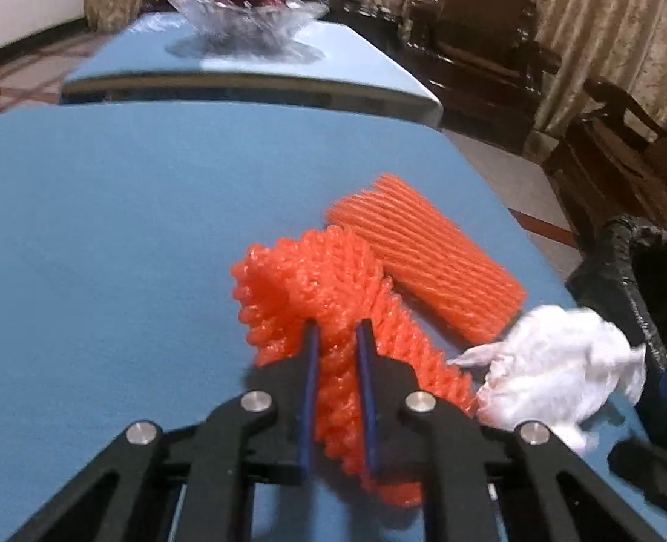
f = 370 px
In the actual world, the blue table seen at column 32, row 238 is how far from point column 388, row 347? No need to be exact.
Approx. 9 inches
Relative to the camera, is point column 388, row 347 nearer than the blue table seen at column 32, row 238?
Yes
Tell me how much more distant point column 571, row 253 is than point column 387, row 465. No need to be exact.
Approx. 45 inches
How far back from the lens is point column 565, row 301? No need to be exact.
Approx. 9 inches
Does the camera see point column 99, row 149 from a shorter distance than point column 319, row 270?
No
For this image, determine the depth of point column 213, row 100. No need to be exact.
Approx. 17 inches
